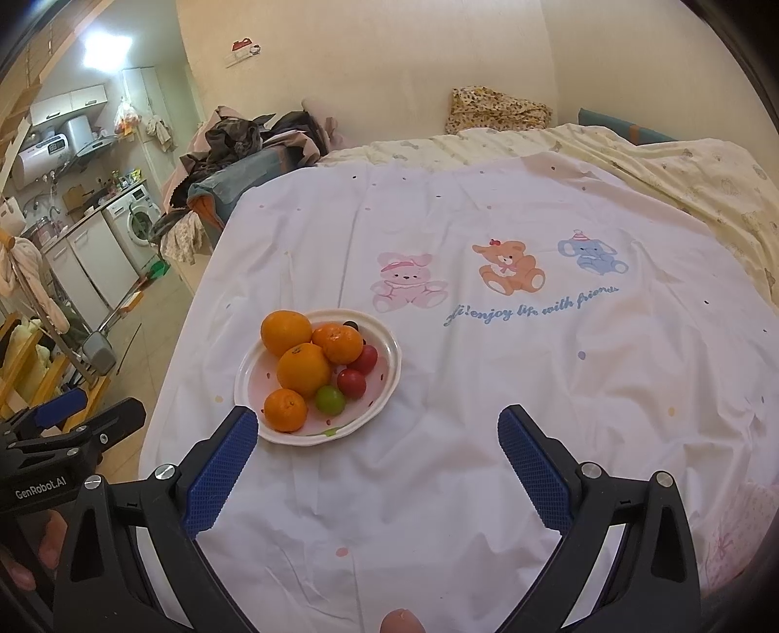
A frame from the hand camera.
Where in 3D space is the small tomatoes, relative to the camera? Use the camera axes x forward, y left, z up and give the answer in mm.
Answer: [310, 28, -62]
